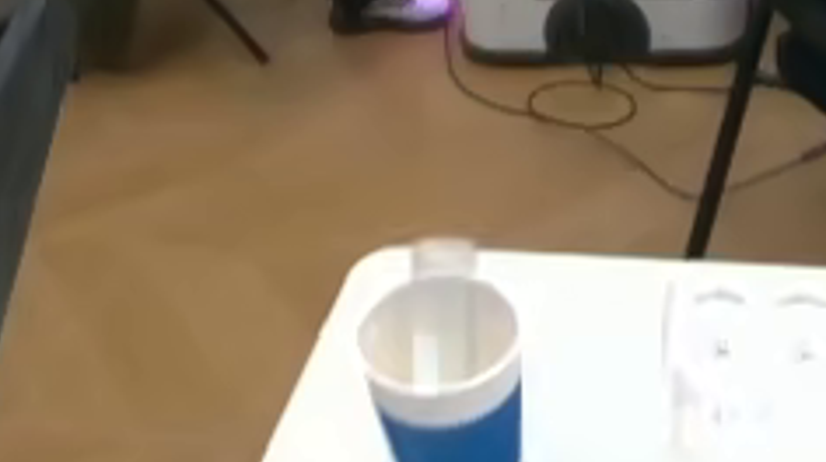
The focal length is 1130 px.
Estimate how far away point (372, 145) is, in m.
2.110
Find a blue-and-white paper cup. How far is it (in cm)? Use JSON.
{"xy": [442, 348], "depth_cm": 52.5}
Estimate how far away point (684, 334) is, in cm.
51.3
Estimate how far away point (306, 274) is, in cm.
182.2
